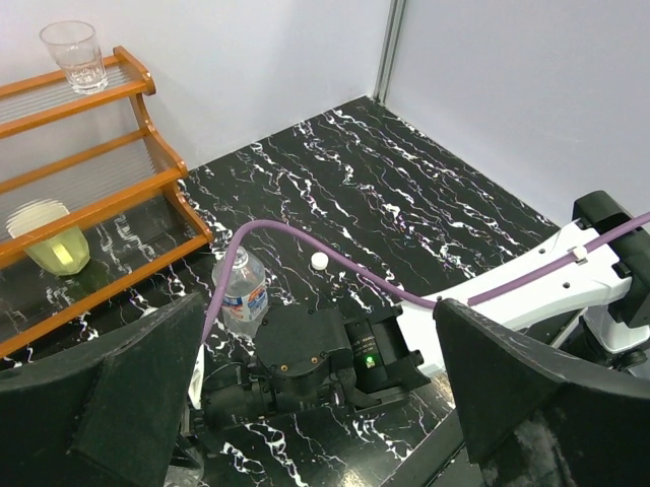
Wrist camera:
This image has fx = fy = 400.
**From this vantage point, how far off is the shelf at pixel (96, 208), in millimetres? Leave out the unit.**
590

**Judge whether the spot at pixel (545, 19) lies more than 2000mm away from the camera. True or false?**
False

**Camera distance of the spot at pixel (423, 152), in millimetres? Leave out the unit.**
972

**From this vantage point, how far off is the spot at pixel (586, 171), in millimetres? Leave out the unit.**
806

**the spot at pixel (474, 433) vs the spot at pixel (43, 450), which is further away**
spot at pixel (474, 433)

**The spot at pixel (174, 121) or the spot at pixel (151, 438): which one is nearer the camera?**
spot at pixel (151, 438)

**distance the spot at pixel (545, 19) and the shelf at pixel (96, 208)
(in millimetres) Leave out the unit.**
851

